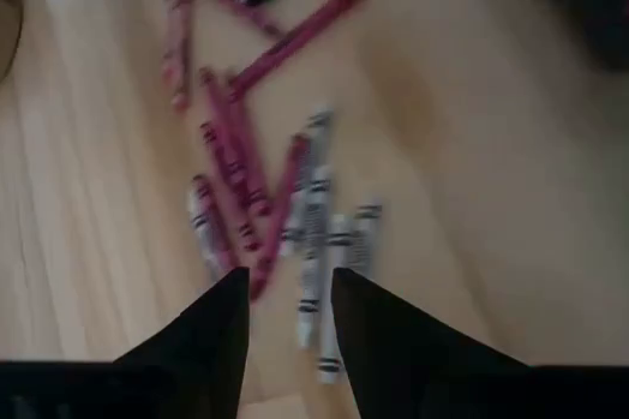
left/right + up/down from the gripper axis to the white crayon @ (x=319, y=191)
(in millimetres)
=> 20 mm to the right, 1 mm up
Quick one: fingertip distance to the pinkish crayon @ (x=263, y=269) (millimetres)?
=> 98 mm
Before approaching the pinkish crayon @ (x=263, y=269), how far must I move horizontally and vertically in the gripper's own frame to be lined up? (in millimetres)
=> 8 mm to the left, 40 mm down
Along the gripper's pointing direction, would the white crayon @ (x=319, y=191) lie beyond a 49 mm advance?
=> yes
